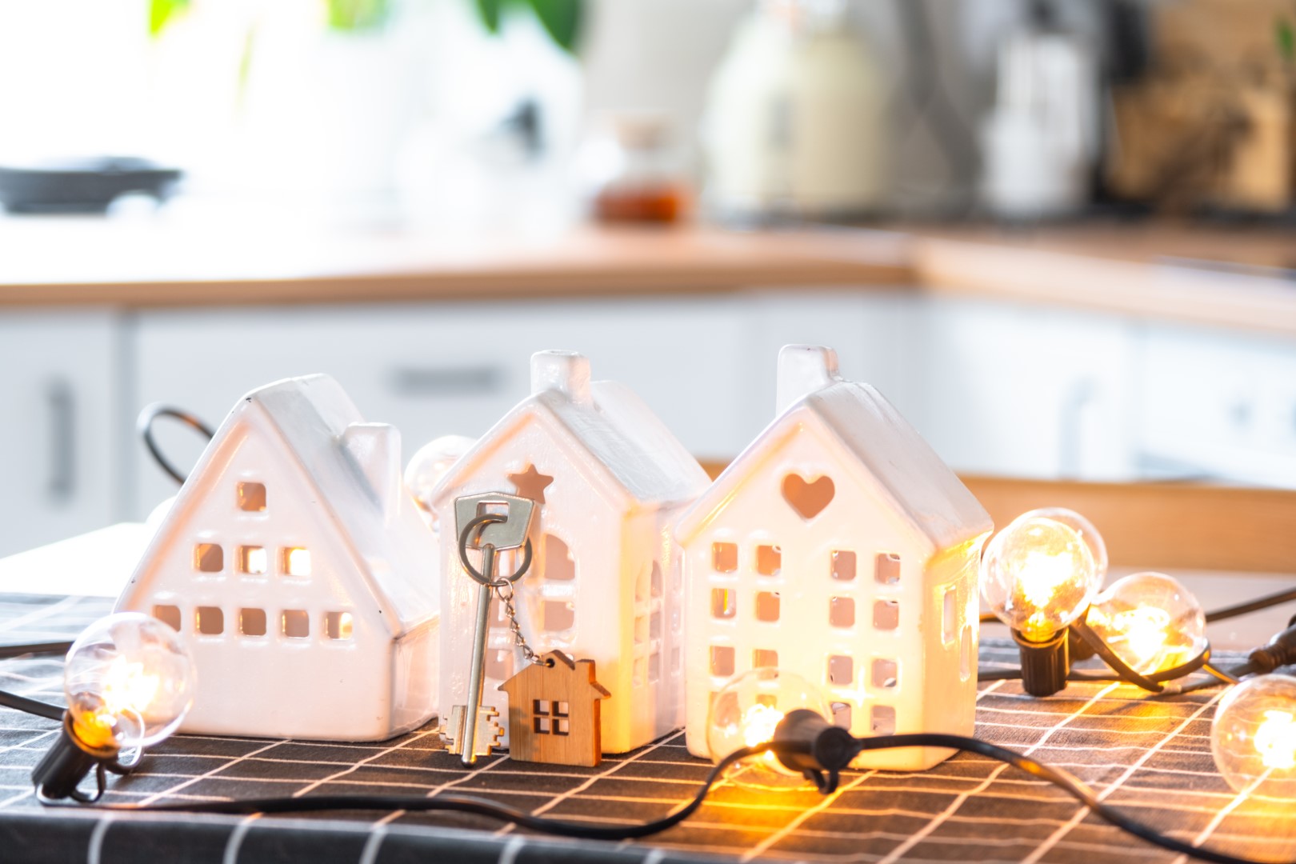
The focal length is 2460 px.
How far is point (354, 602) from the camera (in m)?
0.673
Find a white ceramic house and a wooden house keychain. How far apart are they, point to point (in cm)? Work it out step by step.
White ceramic house: at (836, 568), depth ≈ 68.6 cm
Wooden house keychain: at (545, 678), depth ≈ 65.8 cm
Gap across the image ≈ 8.5 cm
Depth gap = 68.6 - 65.8 = 2.8 cm
Total distance = sqrt(gap across the image^2 + depth gap^2) = sqrt(8.5^2 + 2.8^2) = 8.9 cm
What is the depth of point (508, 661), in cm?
67.2
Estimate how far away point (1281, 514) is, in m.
1.015
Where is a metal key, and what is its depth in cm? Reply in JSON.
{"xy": [489, 543], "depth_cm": 65.9}
